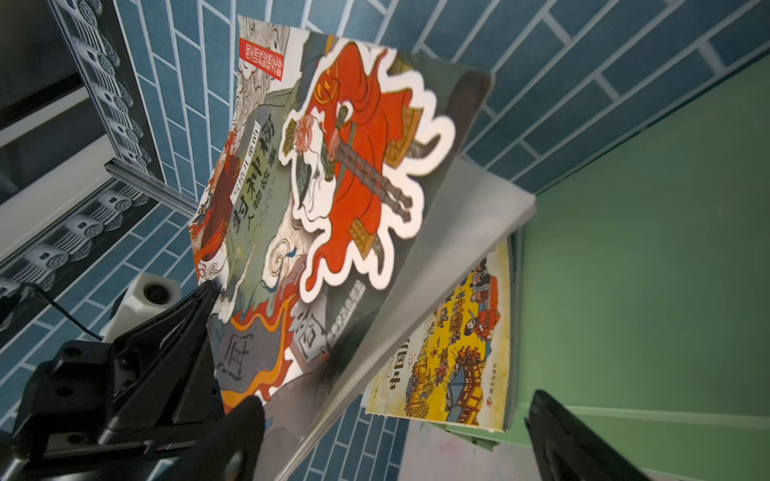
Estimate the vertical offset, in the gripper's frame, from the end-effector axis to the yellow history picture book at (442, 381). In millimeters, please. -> It's 142 mm down in the gripper's frame.
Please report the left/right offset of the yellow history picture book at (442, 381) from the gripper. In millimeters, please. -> I'd say 54 mm to the right.
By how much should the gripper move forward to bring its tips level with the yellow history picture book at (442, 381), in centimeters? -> 12.3 cm along the approach axis.
